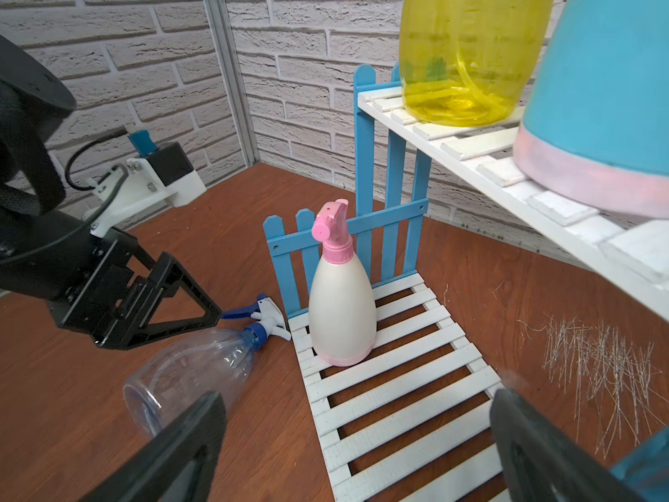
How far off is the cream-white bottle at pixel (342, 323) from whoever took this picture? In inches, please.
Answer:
12.5 inches
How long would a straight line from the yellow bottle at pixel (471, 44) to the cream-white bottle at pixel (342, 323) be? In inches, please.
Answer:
10.2 inches
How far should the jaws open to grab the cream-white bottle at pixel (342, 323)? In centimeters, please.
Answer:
6.3 centimeters
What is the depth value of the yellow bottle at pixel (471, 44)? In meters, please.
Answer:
0.160 meters
